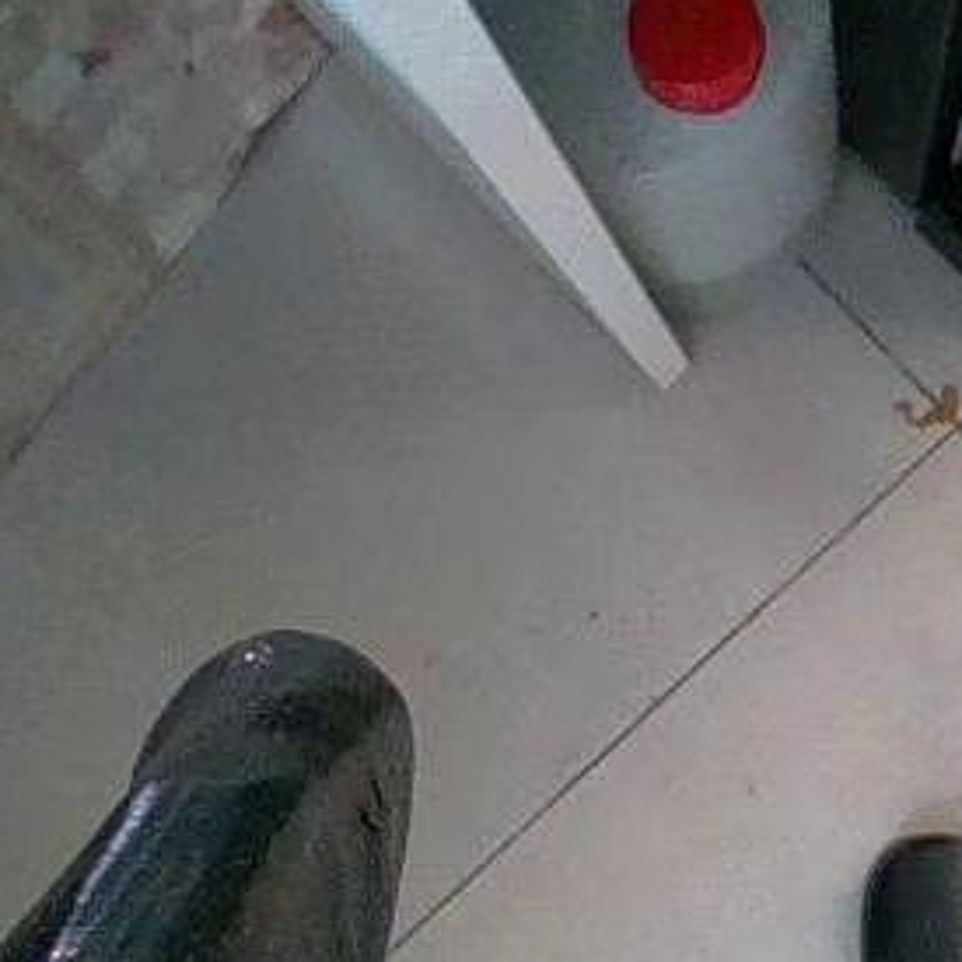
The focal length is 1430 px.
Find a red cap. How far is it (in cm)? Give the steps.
Location: (669, 64)
Endpoints: (627, 38), (764, 38)
Size in the image = 764 − 627 = 137 px
Actual size ≈ 4.4 cm
Depth = focal length × actual size / size in the image = 1430 × 4.4 / 137 = 45.9 cm
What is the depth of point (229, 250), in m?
0.70
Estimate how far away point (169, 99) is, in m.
0.71
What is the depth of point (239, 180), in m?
0.70
